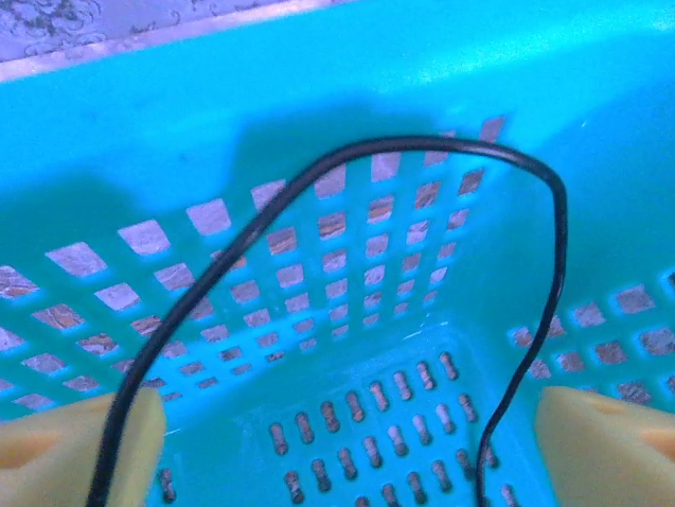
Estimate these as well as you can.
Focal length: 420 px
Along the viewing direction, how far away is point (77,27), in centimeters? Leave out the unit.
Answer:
18
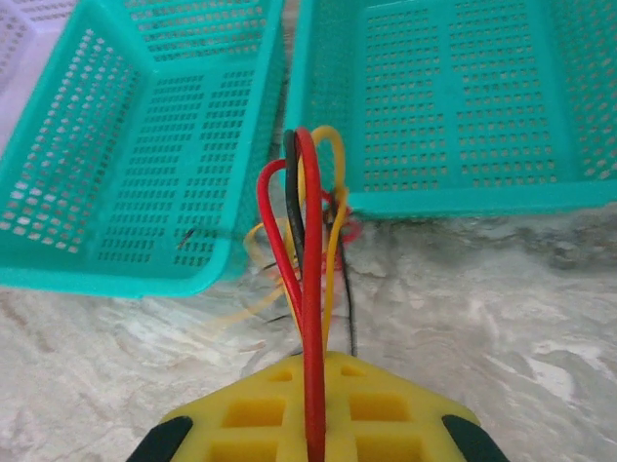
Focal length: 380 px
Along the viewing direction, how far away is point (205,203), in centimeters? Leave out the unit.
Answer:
41
